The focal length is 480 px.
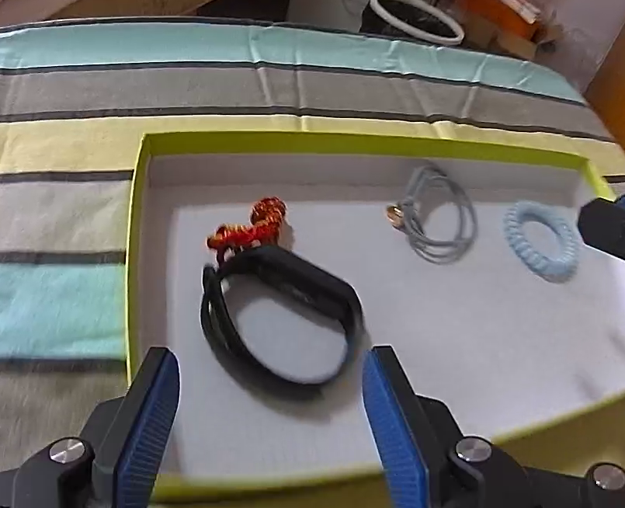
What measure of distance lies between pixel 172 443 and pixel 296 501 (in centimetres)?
4.9

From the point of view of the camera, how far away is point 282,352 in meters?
0.186

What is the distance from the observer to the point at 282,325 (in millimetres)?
193

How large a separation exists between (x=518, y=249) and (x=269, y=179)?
0.467 ft

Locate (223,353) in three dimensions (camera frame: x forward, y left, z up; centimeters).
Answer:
(16.7, 3.2, -3.6)

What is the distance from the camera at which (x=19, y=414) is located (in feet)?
0.465

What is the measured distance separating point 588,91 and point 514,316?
5.307ft

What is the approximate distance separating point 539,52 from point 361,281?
1607 mm

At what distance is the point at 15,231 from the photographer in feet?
0.614

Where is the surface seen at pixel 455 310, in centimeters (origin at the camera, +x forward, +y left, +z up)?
(21.8, -6.8, -2.7)

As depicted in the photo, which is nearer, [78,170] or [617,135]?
[78,170]

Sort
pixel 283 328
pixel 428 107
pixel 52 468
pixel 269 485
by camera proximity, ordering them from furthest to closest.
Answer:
pixel 428 107, pixel 283 328, pixel 269 485, pixel 52 468

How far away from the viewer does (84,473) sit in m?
0.071

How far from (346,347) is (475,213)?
12.6cm

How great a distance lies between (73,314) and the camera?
173mm

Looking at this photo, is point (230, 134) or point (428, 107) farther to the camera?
point (428, 107)

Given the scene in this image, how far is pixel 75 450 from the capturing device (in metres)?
0.074

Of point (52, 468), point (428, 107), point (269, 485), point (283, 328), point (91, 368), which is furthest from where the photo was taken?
point (428, 107)

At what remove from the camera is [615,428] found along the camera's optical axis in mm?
200

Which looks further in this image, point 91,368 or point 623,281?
point 623,281

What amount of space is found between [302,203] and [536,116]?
0.250 metres

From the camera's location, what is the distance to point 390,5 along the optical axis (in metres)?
1.084

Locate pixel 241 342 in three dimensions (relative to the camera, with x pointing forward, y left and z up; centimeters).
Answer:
(16.8, 2.5, -3.2)
